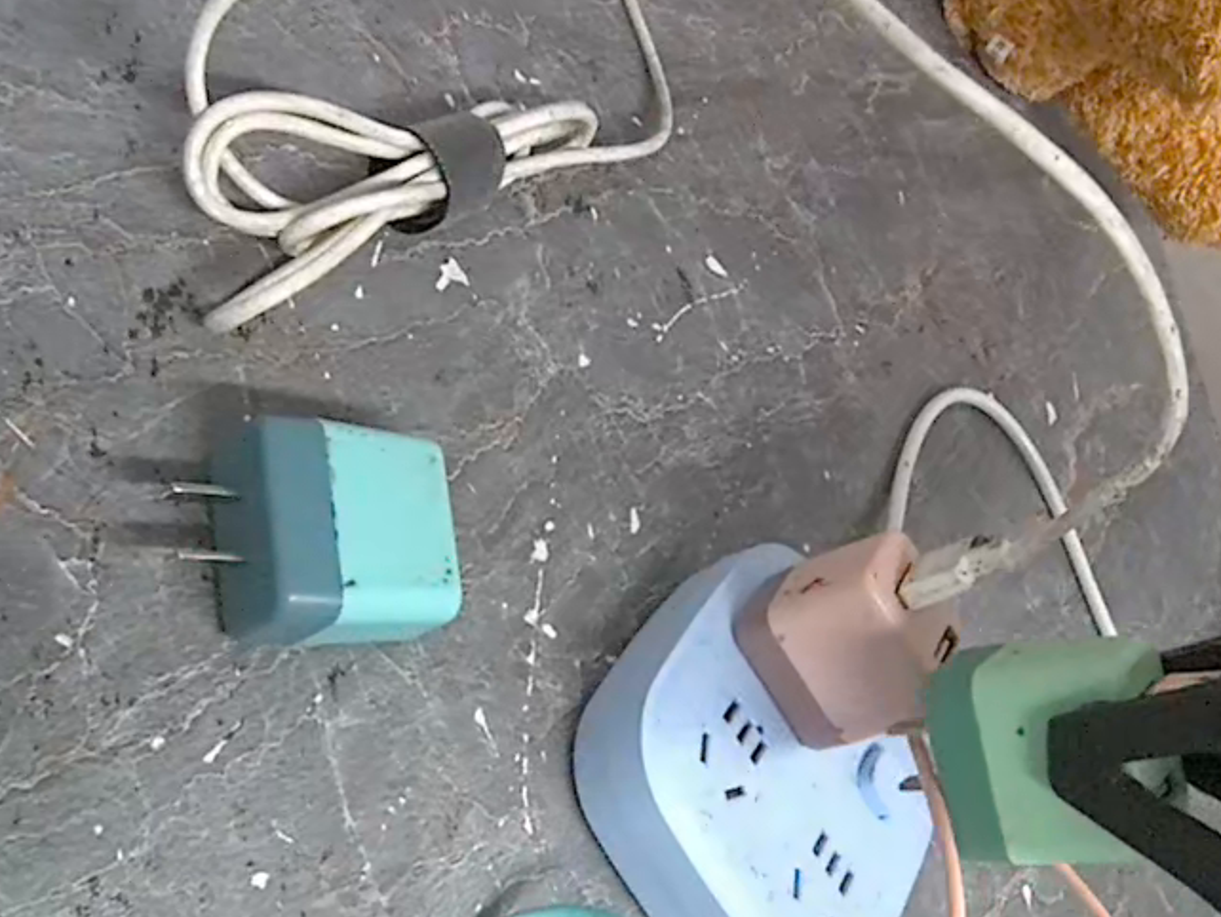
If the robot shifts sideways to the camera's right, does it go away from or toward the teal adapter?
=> Away from
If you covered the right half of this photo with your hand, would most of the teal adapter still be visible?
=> Yes
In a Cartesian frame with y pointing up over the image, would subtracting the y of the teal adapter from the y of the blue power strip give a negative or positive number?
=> Negative
